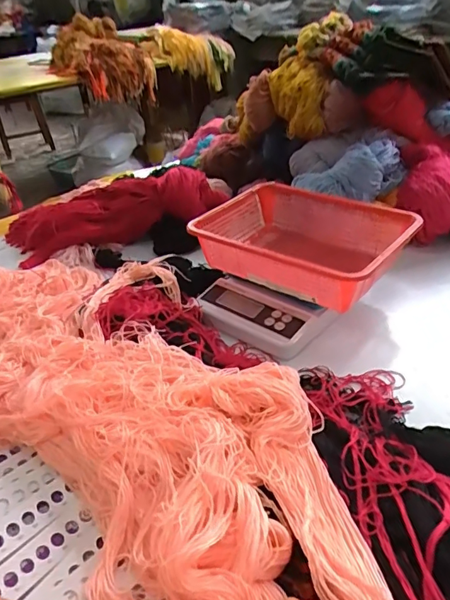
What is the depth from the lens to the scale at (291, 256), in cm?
62.9
